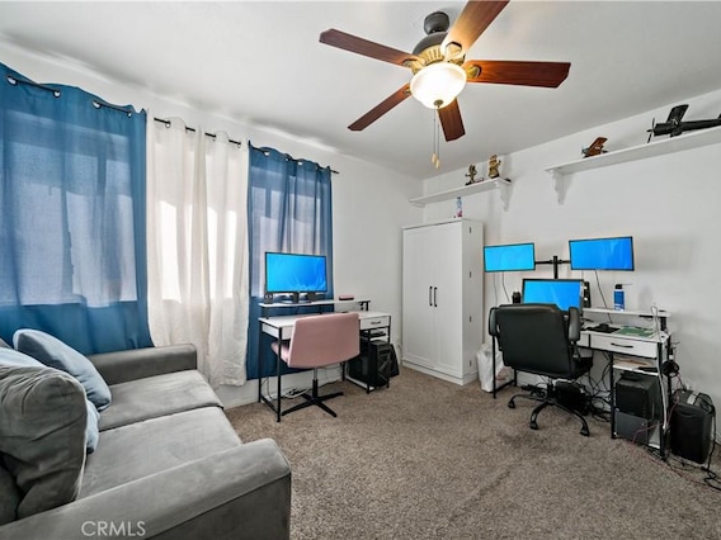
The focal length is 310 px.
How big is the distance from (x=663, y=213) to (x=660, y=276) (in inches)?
20.5

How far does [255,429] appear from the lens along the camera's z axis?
238 centimetres

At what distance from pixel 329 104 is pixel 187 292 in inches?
74.5

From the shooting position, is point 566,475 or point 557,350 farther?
point 557,350

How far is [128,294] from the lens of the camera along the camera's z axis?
2.34m

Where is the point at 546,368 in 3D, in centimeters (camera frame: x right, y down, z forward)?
(140, 74, 223)

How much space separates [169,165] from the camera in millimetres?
2493

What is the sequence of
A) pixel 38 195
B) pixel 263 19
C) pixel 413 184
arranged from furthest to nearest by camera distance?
pixel 413 184
pixel 38 195
pixel 263 19

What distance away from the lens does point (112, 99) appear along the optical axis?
237cm

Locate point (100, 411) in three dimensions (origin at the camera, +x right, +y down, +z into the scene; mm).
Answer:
(-1326, 729, 1671)

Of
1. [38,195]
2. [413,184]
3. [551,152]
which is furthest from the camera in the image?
[413,184]

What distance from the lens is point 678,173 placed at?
2321 mm

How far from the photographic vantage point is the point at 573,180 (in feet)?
9.58

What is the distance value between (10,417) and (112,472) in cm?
52

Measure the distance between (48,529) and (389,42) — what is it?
240 cm

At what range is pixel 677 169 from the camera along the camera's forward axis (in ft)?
7.64

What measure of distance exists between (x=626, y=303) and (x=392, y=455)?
2362 millimetres

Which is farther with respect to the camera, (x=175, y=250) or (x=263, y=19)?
(x=175, y=250)

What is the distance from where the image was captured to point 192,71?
2192mm

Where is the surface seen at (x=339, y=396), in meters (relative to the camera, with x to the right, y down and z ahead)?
(-0.18, 1.20, 2.95)

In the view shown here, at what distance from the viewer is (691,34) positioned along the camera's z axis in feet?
5.45

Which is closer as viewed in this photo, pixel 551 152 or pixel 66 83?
pixel 66 83

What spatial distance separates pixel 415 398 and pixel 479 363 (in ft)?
2.78
